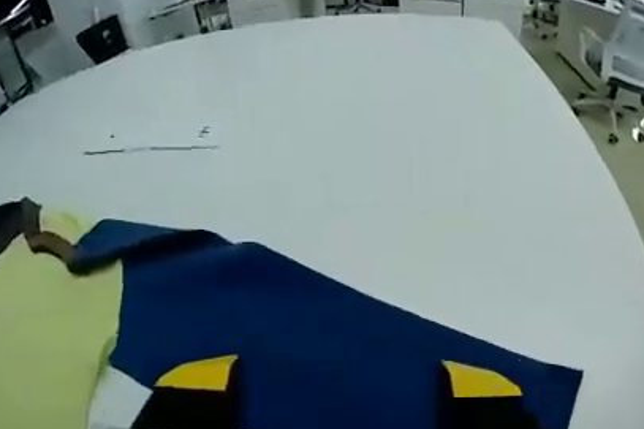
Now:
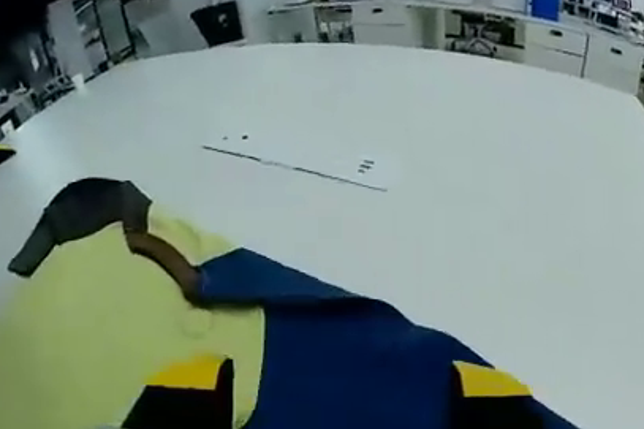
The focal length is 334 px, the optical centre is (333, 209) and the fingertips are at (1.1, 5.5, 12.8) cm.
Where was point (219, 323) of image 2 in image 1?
[97, 284]
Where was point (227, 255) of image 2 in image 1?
[95, 228]
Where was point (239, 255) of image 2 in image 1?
[105, 225]
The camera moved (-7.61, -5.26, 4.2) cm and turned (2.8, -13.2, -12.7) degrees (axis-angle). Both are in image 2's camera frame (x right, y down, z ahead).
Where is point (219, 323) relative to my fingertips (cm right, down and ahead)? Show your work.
Same point in image 1: (97, 284)
Lens distortion: too large to triangulate
Depth by eye ~ 23.8 cm
Right of the camera ~ -8.9 cm
Down from the camera ~ 8.9 cm
From the fingertips = (right, down, depth) - fingertips = (-8.9, 8.9, 23.8) - (1.1, 5.5, 12.8) = (-10.0, 3.4, 11.0) cm
Between the fingers? no
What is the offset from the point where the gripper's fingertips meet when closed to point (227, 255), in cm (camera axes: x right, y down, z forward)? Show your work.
Same point in image 1: (95, 228)
Lens distortion: too large to triangulate
Depth by eye ~ 28.2 cm
Right of the camera ~ -9.4 cm
Down from the camera ~ 4.1 cm
From the fingertips = (right, down, depth) - fingertips = (-9.4, 4.1, 28.2) - (1.1, 5.5, 12.8) = (-10.5, -1.4, 15.4) cm
Between the fingers? no
